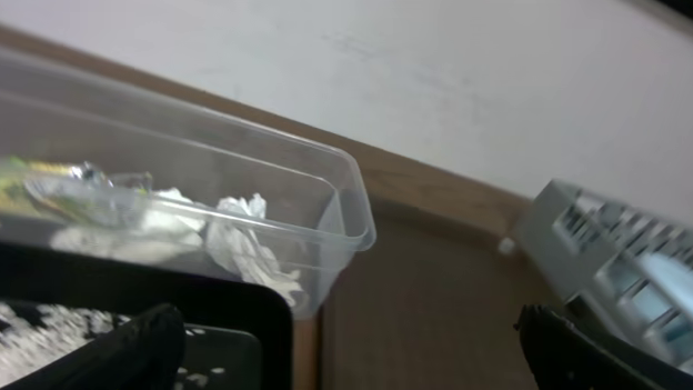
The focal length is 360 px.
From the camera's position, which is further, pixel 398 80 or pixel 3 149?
pixel 398 80

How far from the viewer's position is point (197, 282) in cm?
23.7

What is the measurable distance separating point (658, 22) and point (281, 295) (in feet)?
2.335

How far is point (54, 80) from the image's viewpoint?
0.890 feet

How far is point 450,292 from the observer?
38.7 cm

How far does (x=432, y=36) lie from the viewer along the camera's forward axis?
547mm

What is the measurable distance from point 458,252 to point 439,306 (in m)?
0.114

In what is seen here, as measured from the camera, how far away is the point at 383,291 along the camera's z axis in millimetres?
350

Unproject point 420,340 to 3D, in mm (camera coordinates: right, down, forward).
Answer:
(65, 128, 316)

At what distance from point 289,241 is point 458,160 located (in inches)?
20.07

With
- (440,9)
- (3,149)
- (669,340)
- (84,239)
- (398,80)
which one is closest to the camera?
(84,239)

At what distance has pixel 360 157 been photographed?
1.905 feet

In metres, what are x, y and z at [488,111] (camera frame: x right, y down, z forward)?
(0.246, -0.144, 0.620)

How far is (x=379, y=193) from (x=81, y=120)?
34.4 centimetres

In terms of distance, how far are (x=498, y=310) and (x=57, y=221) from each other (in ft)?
1.309

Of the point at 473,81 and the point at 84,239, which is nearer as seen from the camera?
the point at 84,239

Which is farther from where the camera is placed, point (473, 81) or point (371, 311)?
point (473, 81)

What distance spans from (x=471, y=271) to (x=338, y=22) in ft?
1.290

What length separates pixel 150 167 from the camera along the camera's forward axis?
12.56 inches

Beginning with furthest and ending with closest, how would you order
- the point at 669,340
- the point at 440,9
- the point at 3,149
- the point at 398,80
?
the point at 398,80 → the point at 440,9 → the point at 669,340 → the point at 3,149

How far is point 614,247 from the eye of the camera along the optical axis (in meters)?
0.410

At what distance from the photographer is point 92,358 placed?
0.065 meters

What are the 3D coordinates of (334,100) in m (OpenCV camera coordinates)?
(-0.019, -0.154, 0.589)
